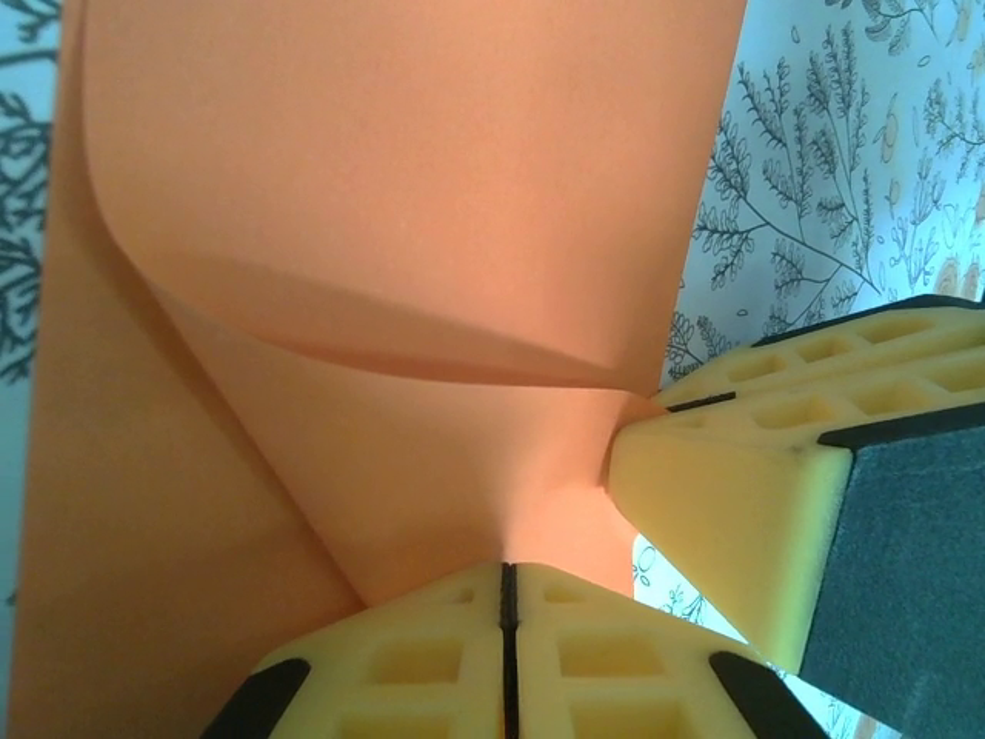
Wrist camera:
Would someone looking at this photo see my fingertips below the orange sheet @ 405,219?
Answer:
Yes.
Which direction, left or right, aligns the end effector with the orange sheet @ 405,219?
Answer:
Pretty sure it's left.
